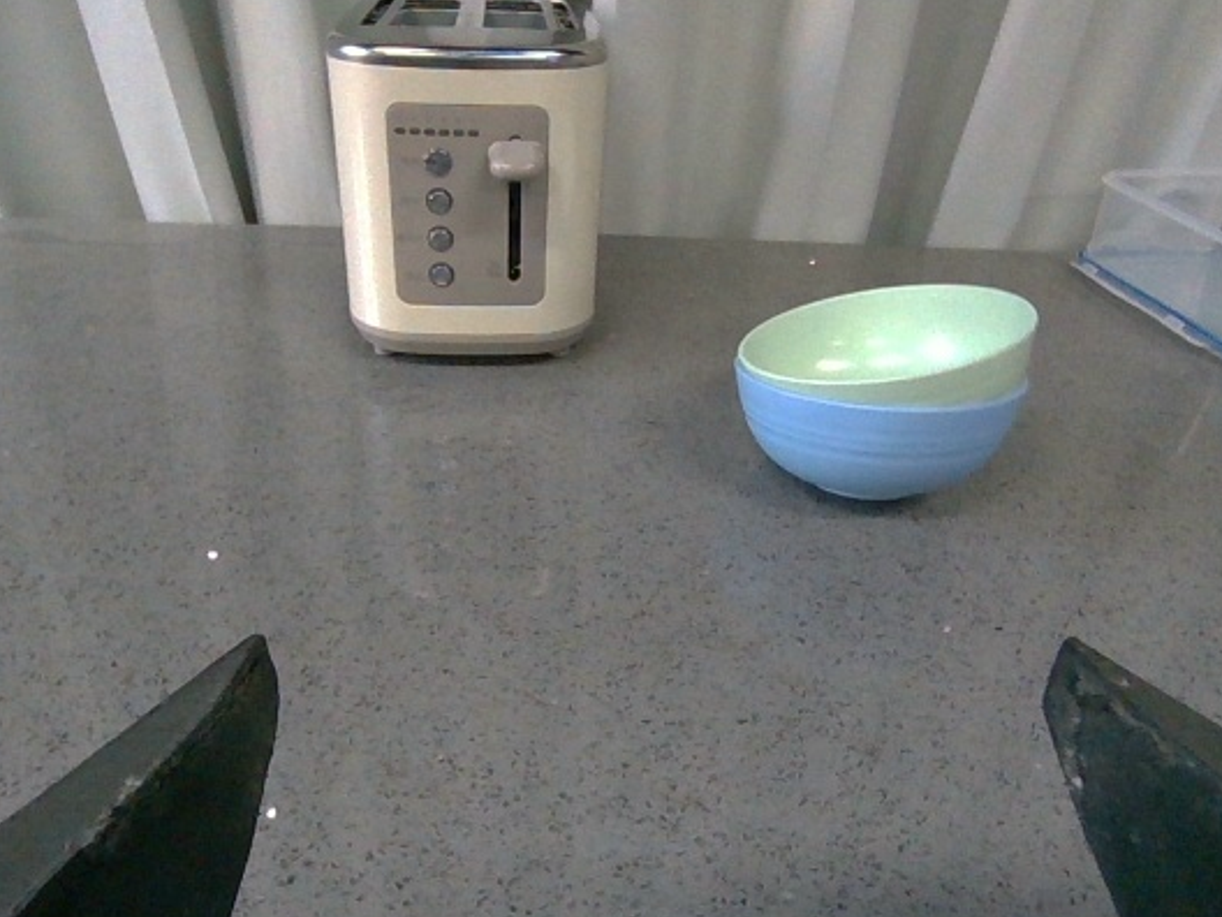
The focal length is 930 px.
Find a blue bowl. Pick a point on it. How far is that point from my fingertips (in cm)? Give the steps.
Where the fingertips would meet: at (647, 671), depth ~ 10.2 cm
Blue bowl: at (873, 452), depth ~ 39.9 cm
Ahead = object depth - fingertip depth = 39.9 - 10.2 = 29.7 cm
Right of the fingertips ~ 12.4 cm
Down from the fingertips ~ -3.2 cm
Total distance = sqrt(ahead**2 + right**2 + down**2) = sqrt(29.7**2 + 12.4**2 + (-3.2)**2) = 32.3 cm
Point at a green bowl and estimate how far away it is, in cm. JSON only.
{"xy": [899, 346], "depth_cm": 49.4}
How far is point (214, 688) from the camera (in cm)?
8.7
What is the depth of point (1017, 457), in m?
0.497
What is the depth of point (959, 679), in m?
0.354
